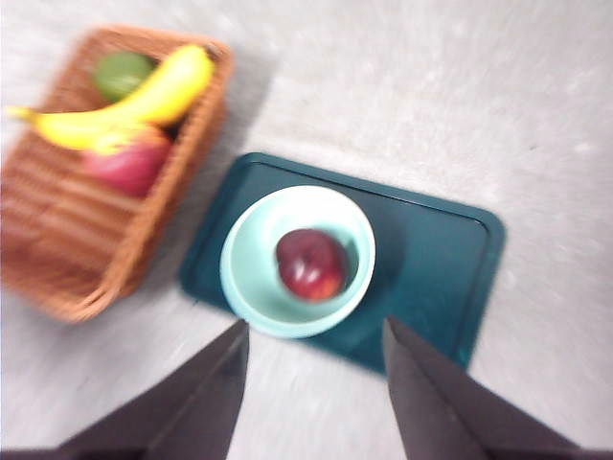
Input: What is the distance that the fingertips are from the tray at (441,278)?
Output: about 10.2 inches
Input: Left of the end effector or right of it, where's the green fruit?
Output: left
Input: distance camera the plum
Output: about 13.0 inches
Input: What is the lateral distance, with direction, from the gripper tips to the bowl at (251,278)?
Output: 2.1 inches to the left
Input: After going 6 inches forward, am I still short of the bowl?
Output: yes
Input: For the green fruit, give the up-or-down offset from the gripper's boresight in the wrist image.
Output: 2.4 inches up
Input: Determine the left-right offset of the plum from the fingertips.
Output: 0.1 inches to the left
Input: Range to the green fruit?
Output: about 17.4 inches
